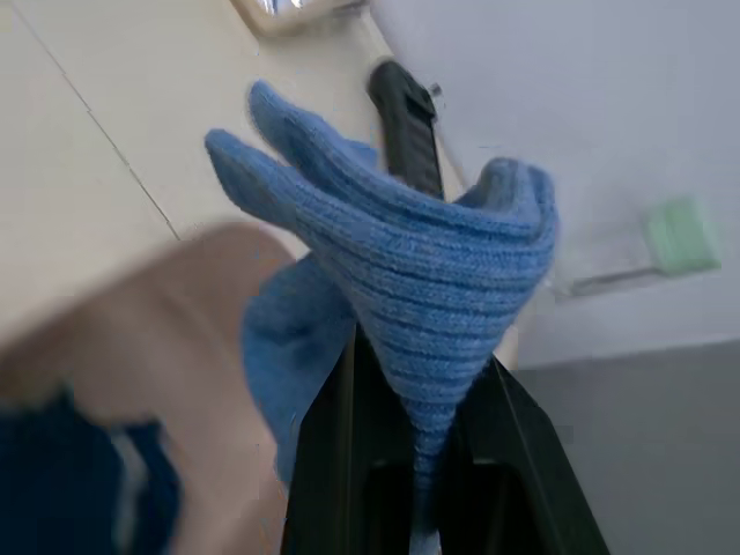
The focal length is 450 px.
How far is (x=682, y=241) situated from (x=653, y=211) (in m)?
0.04

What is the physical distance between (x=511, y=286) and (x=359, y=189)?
24mm

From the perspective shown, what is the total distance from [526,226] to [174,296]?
0.26m

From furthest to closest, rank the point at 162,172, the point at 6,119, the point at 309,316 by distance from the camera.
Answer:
the point at 162,172 → the point at 6,119 → the point at 309,316

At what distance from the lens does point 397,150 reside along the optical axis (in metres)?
0.47

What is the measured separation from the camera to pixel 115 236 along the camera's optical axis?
261mm

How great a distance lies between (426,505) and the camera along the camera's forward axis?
64 mm

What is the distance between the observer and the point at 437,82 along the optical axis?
0.57 metres

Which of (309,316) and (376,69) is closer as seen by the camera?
(309,316)

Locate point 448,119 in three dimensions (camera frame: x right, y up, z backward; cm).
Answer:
(10.5, 20.7, -59.3)

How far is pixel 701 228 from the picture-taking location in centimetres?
40.0

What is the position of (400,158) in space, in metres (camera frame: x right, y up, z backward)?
(0.033, 0.121, -0.466)

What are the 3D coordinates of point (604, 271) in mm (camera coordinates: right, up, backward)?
(238, 5, -451)

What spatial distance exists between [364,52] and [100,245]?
0.39m

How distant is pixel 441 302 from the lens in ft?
0.18

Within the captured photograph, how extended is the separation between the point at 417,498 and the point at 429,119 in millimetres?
522

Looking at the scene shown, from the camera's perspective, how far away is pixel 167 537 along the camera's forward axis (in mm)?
226

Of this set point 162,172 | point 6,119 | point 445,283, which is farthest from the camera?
point 162,172

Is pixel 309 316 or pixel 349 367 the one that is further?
pixel 309 316

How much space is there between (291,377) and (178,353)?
177 millimetres

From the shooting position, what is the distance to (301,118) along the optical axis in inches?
2.73

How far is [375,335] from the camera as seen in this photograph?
6.2cm
